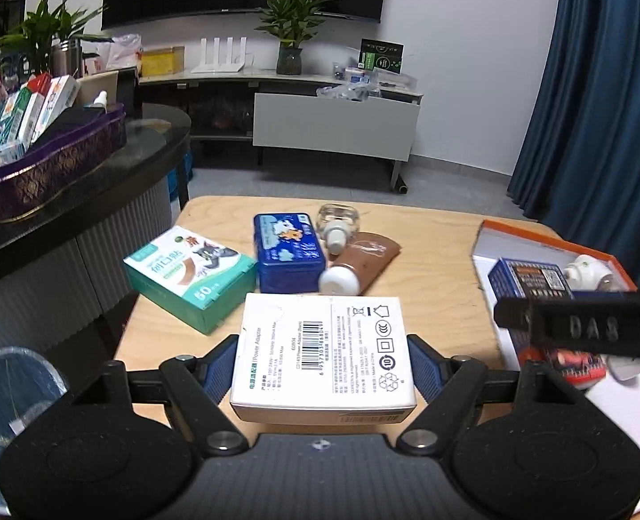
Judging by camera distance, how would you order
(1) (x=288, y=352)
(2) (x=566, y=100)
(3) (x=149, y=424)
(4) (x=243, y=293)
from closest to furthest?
(3) (x=149, y=424) < (1) (x=288, y=352) < (4) (x=243, y=293) < (2) (x=566, y=100)

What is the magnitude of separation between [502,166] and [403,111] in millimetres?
948

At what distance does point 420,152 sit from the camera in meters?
1.661

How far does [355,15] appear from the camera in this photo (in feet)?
3.884

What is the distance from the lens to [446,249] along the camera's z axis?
37.1 centimetres

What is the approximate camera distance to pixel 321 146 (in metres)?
1.190

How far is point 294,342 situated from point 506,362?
0.205m

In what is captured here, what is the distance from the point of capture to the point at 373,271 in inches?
11.36

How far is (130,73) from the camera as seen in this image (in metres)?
0.512

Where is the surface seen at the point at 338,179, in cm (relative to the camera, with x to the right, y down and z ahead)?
(7.8, -35.2, 142.5)

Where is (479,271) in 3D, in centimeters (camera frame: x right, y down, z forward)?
(17.7, 1.2, 34.0)

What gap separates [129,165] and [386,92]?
3.533 ft

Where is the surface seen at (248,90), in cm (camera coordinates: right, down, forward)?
(-28.8, -68.2, 119.2)

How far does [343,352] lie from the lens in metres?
0.133

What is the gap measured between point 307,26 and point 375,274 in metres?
1.268

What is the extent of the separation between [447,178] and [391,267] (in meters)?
1.519

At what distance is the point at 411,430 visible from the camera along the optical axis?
62mm

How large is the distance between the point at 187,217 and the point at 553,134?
63.06 inches

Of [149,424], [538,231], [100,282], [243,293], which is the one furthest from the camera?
[538,231]

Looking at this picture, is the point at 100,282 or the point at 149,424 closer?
the point at 149,424

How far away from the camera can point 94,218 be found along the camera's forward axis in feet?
0.952

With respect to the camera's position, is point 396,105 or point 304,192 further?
point 304,192

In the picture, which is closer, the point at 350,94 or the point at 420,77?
the point at 350,94
